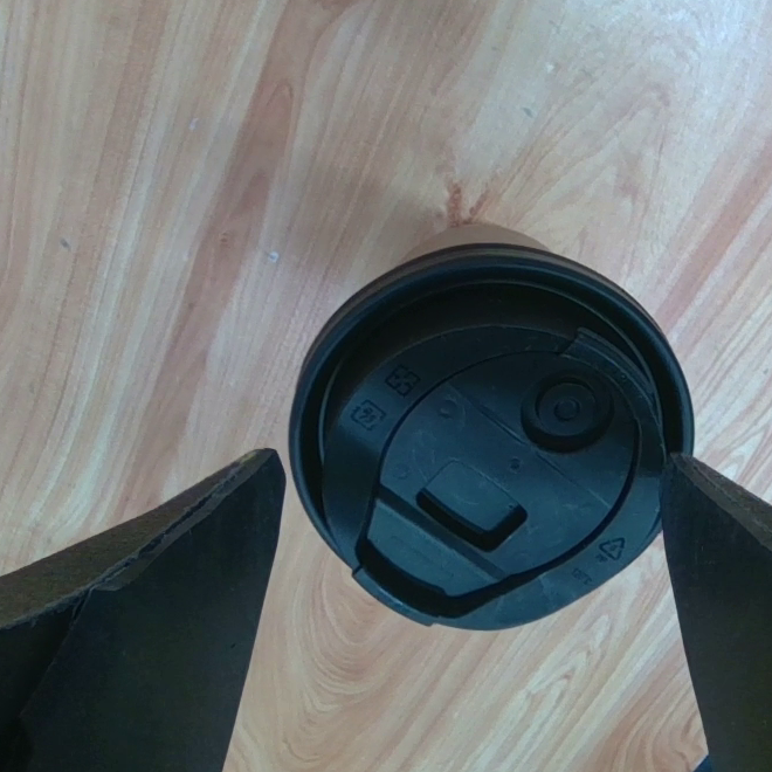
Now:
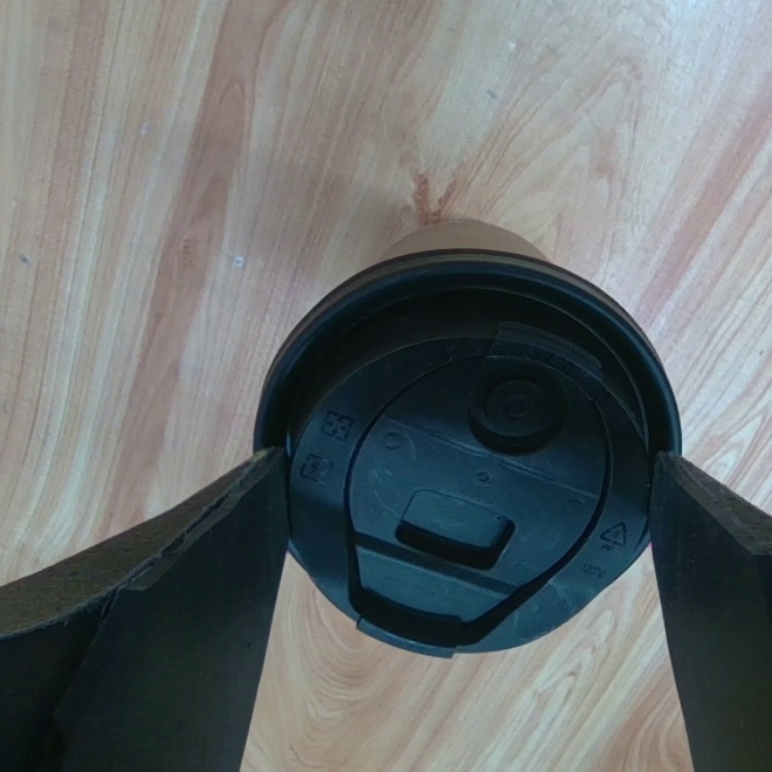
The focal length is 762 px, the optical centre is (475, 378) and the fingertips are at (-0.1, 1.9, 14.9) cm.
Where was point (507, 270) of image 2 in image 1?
[549, 268]
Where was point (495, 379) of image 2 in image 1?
[550, 380]
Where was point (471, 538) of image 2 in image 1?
[479, 520]
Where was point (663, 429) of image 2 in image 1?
[678, 433]
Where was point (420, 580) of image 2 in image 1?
[422, 546]
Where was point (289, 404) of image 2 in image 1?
[332, 376]
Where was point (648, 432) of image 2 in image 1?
[663, 434]
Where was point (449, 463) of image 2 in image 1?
[490, 443]
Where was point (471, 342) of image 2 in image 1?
[523, 332]
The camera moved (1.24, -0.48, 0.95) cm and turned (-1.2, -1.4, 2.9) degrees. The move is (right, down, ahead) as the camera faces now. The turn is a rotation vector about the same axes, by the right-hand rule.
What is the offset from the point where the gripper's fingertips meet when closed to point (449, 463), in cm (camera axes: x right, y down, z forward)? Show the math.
In image 1: (490, 443)
Lens distortion: small
Corrected for the turn = (490, 443) rotated by (1.2, 1.4, -2.9) degrees = (511, 426)
Parallax in x = 511 - 449 = 62 px
Pixels from centre = 511 - 475 = 36 px
Depth = (focal length × move right - pixels from centre × move ahead) / parallax = (762 × 1.24 - 36 × 0.95) / 62 = (944.88 - 34.2) / 62 = 910.68 / 62 = 14.7 cm
Right of the camera = (x - centre x) × depth / focal length = (449 - 475) × 14.7 / 762 = -0.5 cm
Down from the camera = (y - centre y) × depth / focal length = (463 - 378) × 14.7 / 762 = 1.6 cm
From the fingertips = (right, down, depth) - fingertips = (-0.5, 1.6, 14.7) - (-0.1, 1.9, 14.9) = (-0.4, -0.3, -0.2) cm
Between the fingers? yes
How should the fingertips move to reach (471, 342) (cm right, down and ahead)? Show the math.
In image 1: (523, 332)
Lens distortion: small
Corrected for the turn = (523, 332) rotated by (1.2, 1.4, -2.9) degrees = (539, 313)
Parallax in x = 539 - 471 = 68 px
Pixels from centre = 539 - 475 = 64 px
Depth = (focal length × move right - pixels from centre × move ahead) / parallax = (762 × 1.24 - 64 × 0.95) / 68 = (944.88 - 60.8) / 68 = 884.08 / 68 = 13.0 cm
Right of the camera = (x - centre x) × depth / focal length = (471 - 475) × 13.0 / 762 = -0.1 cm
Down from the camera = (y - centre y) × depth / focal length = (342 - 378) × 13.0 / 762 = -0.6 cm
From the fingertips = (right, down, depth) - fingertips = (-0.1, -0.6, 13.0) - (-0.1, 1.9, 14.9) = (0.0, -2.5, -1.9) cm
Between the fingers? no
